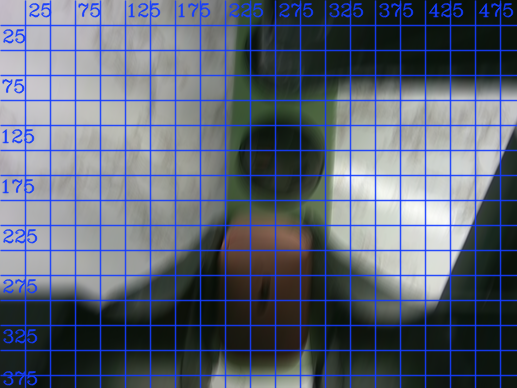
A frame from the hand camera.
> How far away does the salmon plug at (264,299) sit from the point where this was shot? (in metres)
~0.109 m
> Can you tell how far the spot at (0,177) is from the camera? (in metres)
~0.180 m
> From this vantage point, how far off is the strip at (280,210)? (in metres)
~0.154 m
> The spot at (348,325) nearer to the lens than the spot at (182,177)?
Yes
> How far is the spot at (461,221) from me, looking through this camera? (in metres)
~0.186 m
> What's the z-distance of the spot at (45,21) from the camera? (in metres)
~0.180 m
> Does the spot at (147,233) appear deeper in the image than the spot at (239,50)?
Yes
